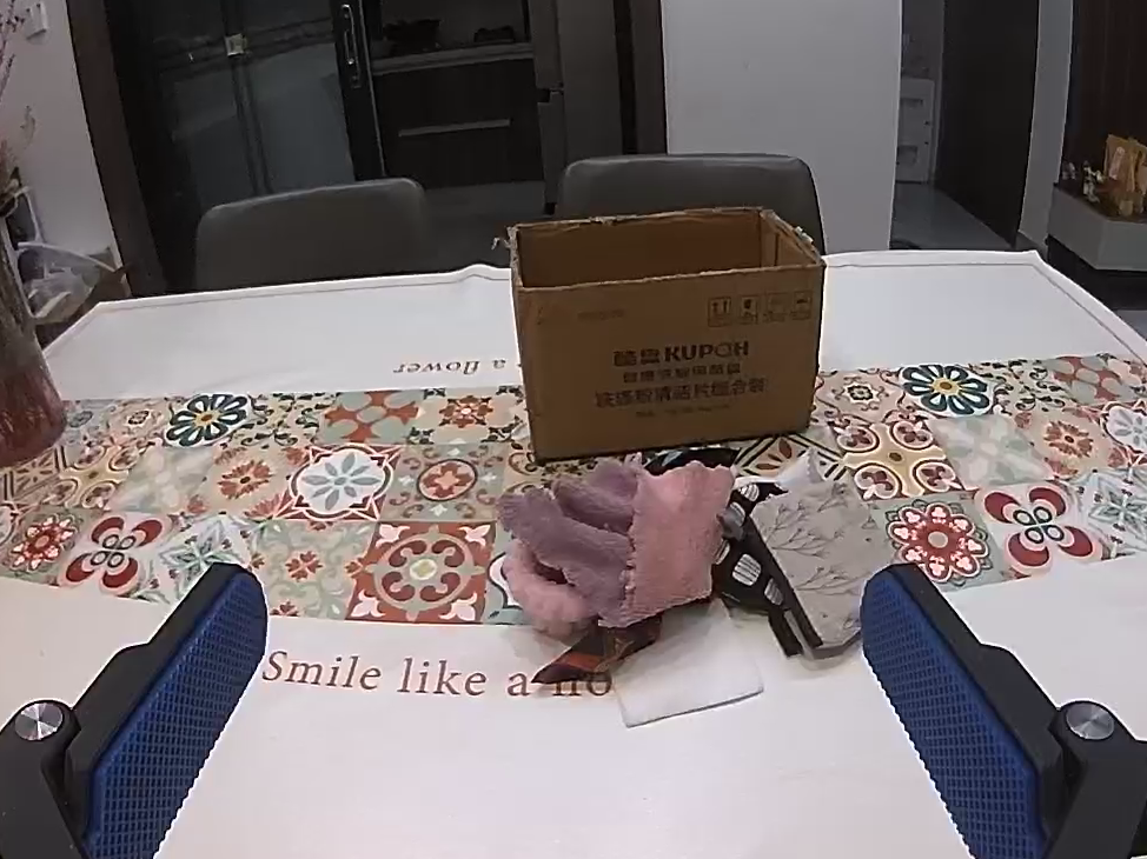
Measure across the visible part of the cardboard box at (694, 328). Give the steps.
Actual size ≈ 23.0 cm
Edges: (518, 343), (820, 319)
Apparent size = sqrt((820 - 518)^2 + (343 - 319)^2) = 303 px
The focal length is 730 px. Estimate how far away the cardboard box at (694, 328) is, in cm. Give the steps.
Distance = focal length * actual size / apparent size = 730 * 23.0 / 303 = 55.4 cm
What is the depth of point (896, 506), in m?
0.496
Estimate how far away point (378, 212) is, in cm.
98.3
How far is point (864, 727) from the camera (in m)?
0.343
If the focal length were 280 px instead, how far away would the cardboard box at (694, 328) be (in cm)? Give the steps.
Distance = focal length * actual size / apparent size = 280 * 23.0 / 303 = 21.3 cm
